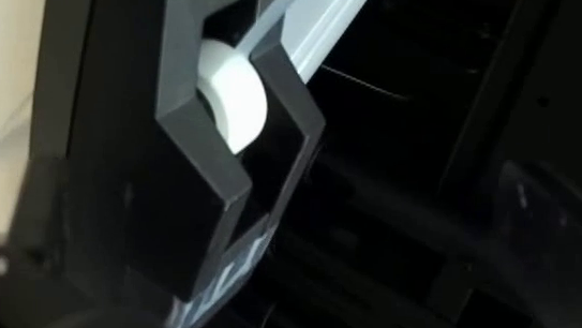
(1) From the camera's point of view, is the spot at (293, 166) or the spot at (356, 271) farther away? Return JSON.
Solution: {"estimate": "spot at (356, 271)"}
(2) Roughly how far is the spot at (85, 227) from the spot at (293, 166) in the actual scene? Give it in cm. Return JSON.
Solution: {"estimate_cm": 6.7}
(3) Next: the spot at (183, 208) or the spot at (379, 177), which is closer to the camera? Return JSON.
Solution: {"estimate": "spot at (183, 208)"}
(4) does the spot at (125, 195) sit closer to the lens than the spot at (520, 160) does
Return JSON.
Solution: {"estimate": true}
